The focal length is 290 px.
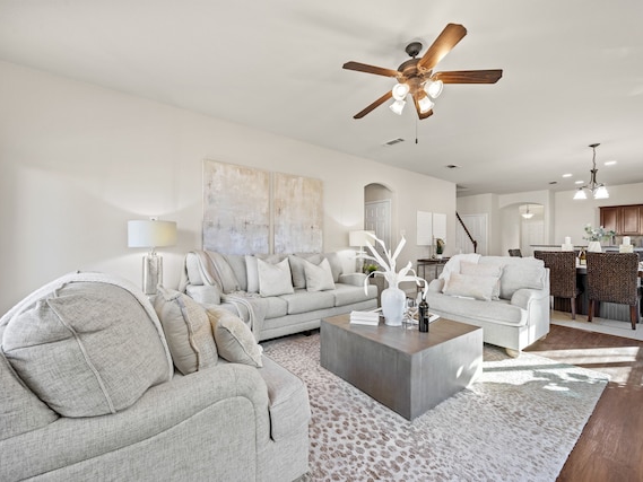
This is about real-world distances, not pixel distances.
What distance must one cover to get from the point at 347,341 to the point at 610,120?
14.4ft

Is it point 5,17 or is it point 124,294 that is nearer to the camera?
point 124,294

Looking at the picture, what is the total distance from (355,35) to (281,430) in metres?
2.66

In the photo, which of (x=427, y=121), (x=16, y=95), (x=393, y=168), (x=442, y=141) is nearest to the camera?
(x=16, y=95)

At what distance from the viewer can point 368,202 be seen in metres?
6.92

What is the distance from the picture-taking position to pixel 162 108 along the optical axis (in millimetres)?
3463

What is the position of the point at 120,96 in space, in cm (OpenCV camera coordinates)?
(-222, -160, 320)

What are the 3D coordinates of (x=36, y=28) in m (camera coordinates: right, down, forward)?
(-2.21, -1.65, 2.25)

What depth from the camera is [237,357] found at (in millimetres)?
1369

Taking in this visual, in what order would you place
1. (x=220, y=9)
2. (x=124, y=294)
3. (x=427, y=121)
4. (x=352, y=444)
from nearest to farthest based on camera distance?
(x=124, y=294) → (x=352, y=444) → (x=220, y=9) → (x=427, y=121)

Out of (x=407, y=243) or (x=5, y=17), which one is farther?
(x=407, y=243)

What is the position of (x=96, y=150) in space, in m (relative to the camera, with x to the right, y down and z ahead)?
(-2.37, -0.95, 3.05)

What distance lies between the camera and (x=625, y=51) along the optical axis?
240cm

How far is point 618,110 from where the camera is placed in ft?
11.2

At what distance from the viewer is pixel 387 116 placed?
375 cm

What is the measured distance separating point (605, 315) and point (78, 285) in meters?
6.03

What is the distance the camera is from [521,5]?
6.41ft

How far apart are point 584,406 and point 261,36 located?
3.61 m

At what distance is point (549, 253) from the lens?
4.32 m

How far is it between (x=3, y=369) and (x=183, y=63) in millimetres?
2773

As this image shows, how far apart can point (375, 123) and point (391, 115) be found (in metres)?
0.30

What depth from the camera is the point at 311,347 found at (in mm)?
3120

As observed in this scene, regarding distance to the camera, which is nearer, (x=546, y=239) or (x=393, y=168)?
(x=393, y=168)
